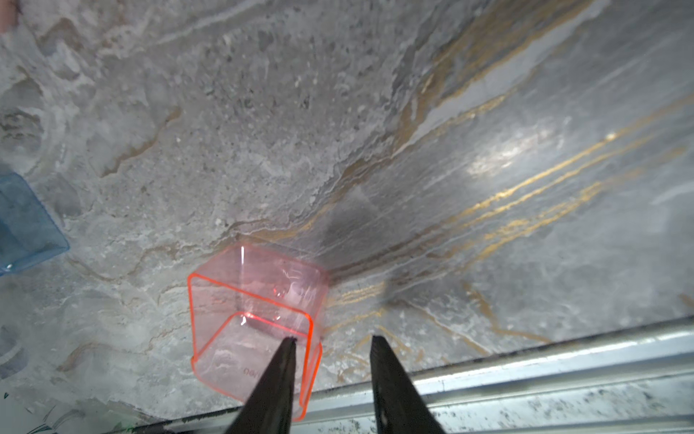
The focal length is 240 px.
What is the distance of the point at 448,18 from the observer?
0.067m

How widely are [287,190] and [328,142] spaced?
2.6 centimetres

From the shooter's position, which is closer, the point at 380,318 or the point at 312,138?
the point at 312,138

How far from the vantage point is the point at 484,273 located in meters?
0.092

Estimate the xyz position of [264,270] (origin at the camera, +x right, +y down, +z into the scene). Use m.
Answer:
(-0.036, 0.027, 0.123)

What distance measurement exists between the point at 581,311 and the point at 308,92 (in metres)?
0.122

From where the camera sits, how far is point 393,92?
78 millimetres

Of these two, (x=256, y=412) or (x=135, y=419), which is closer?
(x=256, y=412)

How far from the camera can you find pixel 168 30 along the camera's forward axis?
90 millimetres

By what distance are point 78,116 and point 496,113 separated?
18.0cm

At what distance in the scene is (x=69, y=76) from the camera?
0.362 ft

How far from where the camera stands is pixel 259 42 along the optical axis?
0.272ft

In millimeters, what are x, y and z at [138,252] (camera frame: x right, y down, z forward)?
(-119, 23, 146)

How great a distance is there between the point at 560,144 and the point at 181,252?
0.555ft

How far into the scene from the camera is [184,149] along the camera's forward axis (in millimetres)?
108

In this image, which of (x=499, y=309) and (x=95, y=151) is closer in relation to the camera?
(x=499, y=309)

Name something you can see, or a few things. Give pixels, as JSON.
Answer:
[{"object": "clear pink plastic tray", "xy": [255, 301]}]

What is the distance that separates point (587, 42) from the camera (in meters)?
0.061
